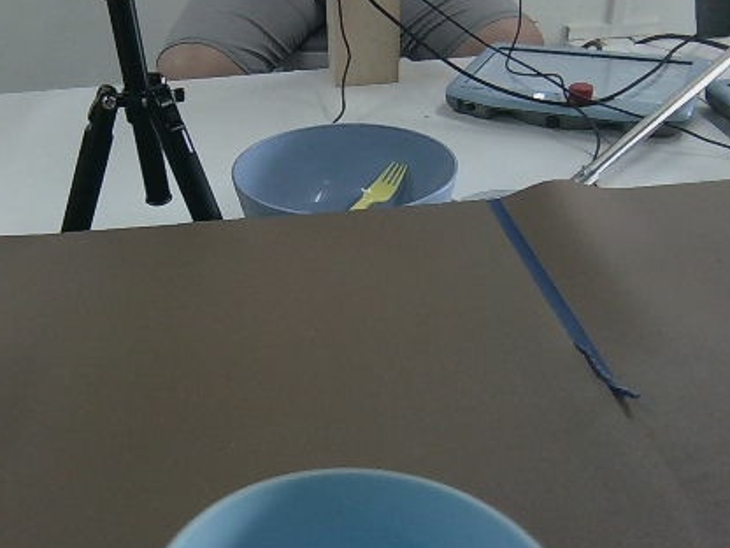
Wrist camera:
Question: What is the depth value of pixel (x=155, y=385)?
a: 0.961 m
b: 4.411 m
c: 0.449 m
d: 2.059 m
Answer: c

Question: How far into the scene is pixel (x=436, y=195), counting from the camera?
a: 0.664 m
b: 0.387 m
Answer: a

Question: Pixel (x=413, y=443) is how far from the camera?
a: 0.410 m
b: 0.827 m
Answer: a

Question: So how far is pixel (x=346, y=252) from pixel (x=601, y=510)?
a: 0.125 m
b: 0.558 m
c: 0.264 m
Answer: c

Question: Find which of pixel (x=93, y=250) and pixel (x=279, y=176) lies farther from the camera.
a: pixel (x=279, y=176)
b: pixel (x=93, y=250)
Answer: a

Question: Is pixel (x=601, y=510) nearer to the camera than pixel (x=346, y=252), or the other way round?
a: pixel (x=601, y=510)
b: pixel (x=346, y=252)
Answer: a

